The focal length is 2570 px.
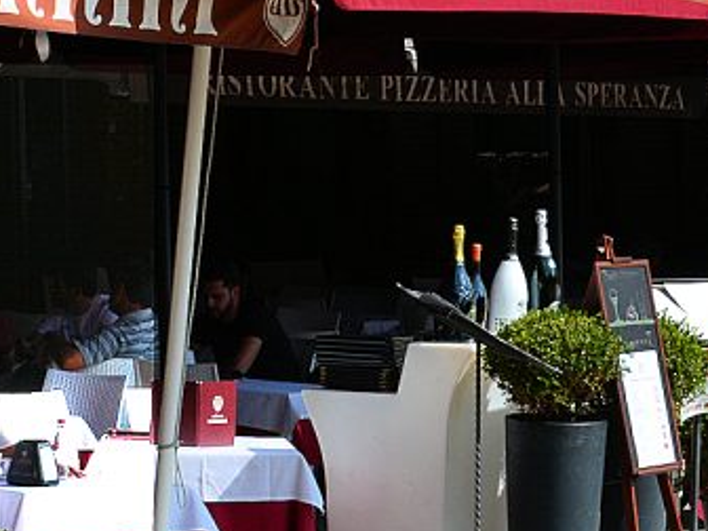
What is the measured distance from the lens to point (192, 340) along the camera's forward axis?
43.8 ft

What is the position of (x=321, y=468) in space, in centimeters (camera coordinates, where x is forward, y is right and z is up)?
(962, -12, -76)

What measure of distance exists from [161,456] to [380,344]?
9.23ft

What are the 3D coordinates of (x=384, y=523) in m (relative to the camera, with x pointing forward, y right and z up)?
(9.39, 0.11, -0.94)

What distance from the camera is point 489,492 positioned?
30.3ft

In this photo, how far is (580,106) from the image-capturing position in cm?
2046

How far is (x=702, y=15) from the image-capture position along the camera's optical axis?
10376mm

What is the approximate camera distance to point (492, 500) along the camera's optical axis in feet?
30.3

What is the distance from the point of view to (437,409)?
918 cm

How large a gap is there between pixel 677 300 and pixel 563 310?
1.14 metres

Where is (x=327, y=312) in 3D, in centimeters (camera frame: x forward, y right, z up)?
(1721, -18, -32)

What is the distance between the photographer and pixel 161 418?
23.2ft

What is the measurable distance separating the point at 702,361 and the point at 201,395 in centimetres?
199

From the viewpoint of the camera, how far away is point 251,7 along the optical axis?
21.8ft

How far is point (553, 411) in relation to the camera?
902 centimetres
